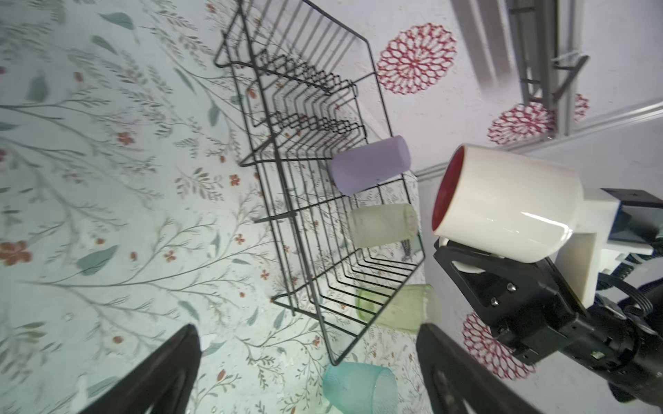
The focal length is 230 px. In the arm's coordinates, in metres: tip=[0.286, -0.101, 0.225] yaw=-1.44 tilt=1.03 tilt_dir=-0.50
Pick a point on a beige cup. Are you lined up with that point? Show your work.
Beige cup: at (382, 226)
Spot straight below the gripper: (160, 305)
Offset right in the picture ≈ 0.312 m
Offset up in the picture ≈ 0.110 m
Picture right, in the arm's axes = (cos(yaw), sin(yaw)) = (cos(-1.44), sin(-1.44)) = (0.130, -0.991)
Picture up, in the arm's axes = (-sin(yaw), cos(yaw)) = (0.991, 0.130)
Move = offset right × picture right + offset up × picture up = 0.312 × (0.130, -0.991) + 0.110 × (0.991, 0.130) = (0.150, -0.295) m
Target = tip + move = (0.286, -0.101) + (0.150, -0.295) = (0.436, -0.396) m
Length of the move = √(0.150² + (-0.295)²) = 0.331 m
Lined up (within 0.02 m)? 0.331 ≥ 0.02, so no
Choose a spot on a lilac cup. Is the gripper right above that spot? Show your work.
Lilac cup: at (370, 165)
Spot straight below the gripper: (160, 305)
Offset right in the picture ≈ 0.269 m
Offset up in the picture ≈ 0.208 m
Picture right, in the arm's axes = (cos(yaw), sin(yaw)) = (cos(-1.44), sin(-1.44)) = (0.130, -0.991)
Picture up, in the arm's axes = (-sin(yaw), cos(yaw)) = (0.991, 0.130)
Move = offset right × picture right + offset up × picture up = 0.269 × (0.130, -0.991) + 0.208 × (0.991, 0.130) = (0.241, -0.240) m
Target = tip + move = (0.286, -0.101) + (0.241, -0.240) = (0.527, -0.341) m
Length of the move = √(0.241² + (-0.240)²) = 0.340 m
Lined up (within 0.02 m)? 0.340 ≥ 0.02, so no
